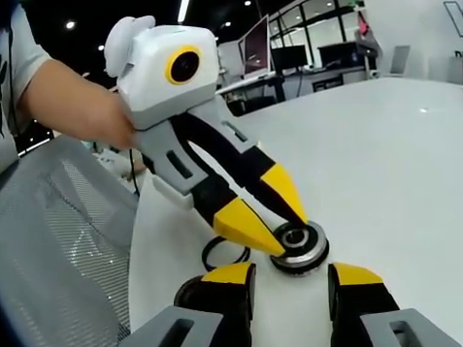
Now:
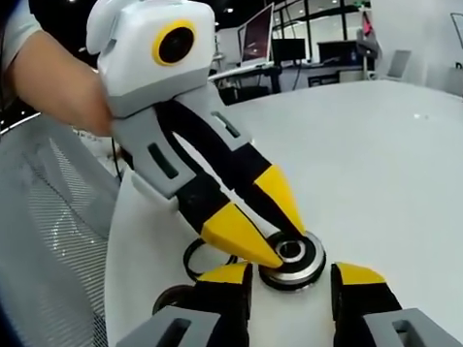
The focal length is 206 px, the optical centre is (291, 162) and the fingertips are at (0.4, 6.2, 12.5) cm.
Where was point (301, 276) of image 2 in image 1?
[305, 258]
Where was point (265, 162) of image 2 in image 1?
[270, 161]
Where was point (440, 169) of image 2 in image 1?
[440, 156]
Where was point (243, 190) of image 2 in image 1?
[251, 186]
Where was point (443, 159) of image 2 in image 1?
[443, 147]
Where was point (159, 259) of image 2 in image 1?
[180, 257]
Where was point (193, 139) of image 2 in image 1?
[206, 145]
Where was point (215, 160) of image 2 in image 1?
[226, 162]
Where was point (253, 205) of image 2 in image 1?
[261, 198]
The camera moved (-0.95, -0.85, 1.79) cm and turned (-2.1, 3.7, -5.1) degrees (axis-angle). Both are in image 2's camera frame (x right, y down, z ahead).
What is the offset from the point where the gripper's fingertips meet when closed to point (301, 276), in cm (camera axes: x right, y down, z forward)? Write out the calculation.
Same point in image 1: (305, 258)
Lens distortion: too large to triangulate
Estimated depth ≈ 10.7 cm
Right of the camera ≈ 0.6 cm
Down from the camera ≈ 6.6 cm
Offset = (right, down, depth) - fingertips = (0.6, 6.6, 10.7) - (0.4, 6.2, 12.5) = (0.2, 0.4, -1.8) cm
Between the fingers? yes
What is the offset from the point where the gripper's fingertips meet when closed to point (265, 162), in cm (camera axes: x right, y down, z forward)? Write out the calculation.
Same point in image 1: (270, 161)
Lens distortion: small
With the camera's turn undone = (270, 161) rotated by (2.1, -3.7, 5.1) degrees = (257, 151)
Disparity in y = 151 - 162 = -11 px
Pixels from centre = 151 - 162 = -11 px
Depth = (focal length × move down - pixels from centre × move ahead) / disparity = (206 × (-0.85) - (-11) × 1.79) / (-11) = (-175.1 - (-19.69)) / (-11) = -155.41 / (-11) = 14.1 cm
Right of the camera = (x - centre x) × depth / focal length = (265 - 291) × 14.1 / 206 = -1.8 cm
Down from the camera = (y - centre y) × depth / focal length = (162 - 162) × 14.1 / 206 = 0.0 cm
Offset = (right, down, depth) - fingertips = (-1.8, 0.0, 14.1) - (0.4, 6.2, 12.5) = (-2.2, -6.2, 1.6) cm
Between the fingers? no
